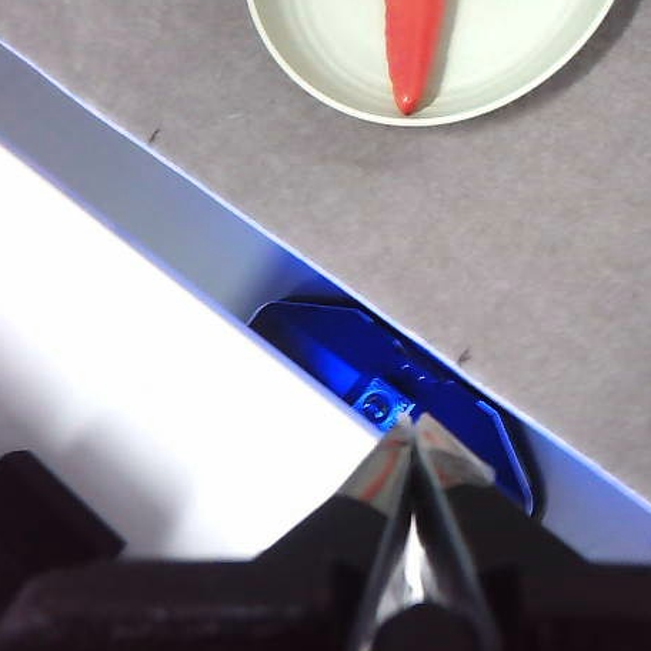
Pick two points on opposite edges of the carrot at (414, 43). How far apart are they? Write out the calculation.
Actual span ≈ 2.6 cm
Endpoints: (386, 43), (436, 43)
Apparent span = 436 - 386 = 50 px
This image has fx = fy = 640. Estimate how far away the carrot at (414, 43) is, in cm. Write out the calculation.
Distance from the camera = focal length * actual span / apparent span = 640 * 2.6 / 50 = 33.3 cm
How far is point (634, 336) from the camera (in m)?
0.312
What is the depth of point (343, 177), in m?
0.349
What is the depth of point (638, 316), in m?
0.313
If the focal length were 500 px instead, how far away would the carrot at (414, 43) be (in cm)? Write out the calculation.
Distance from the camera = focal length * actual span / apparent span = 500 * 2.6 / 50 = 26.0 cm
